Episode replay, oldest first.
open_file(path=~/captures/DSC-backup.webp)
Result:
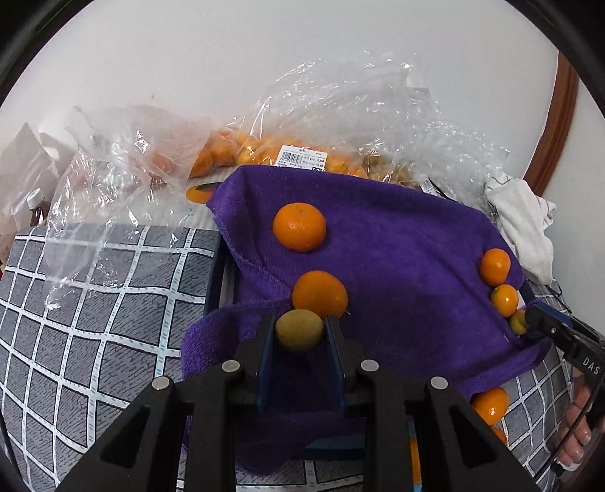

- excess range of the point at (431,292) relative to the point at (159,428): 5.3 inches
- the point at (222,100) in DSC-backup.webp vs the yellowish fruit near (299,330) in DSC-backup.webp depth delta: 6.3 inches
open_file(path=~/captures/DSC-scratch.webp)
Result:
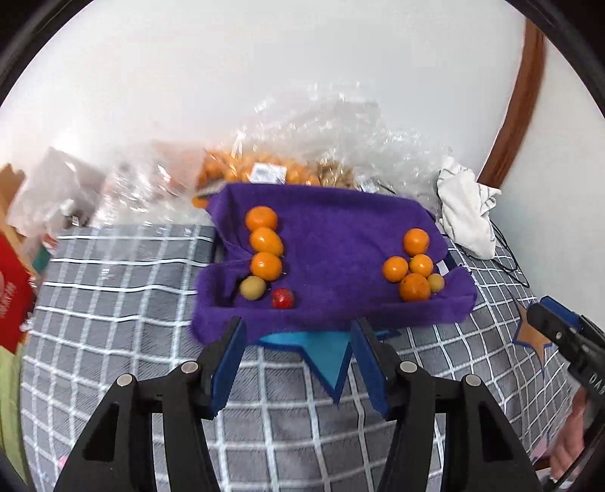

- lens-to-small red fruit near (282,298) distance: 9.0 inches
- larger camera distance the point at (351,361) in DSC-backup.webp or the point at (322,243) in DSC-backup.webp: The point at (322,243) in DSC-backup.webp
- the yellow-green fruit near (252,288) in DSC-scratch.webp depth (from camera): 9.0 inches
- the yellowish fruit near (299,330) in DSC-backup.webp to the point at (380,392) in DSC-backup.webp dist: 2.0 inches
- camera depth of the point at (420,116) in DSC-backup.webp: 11.0 inches
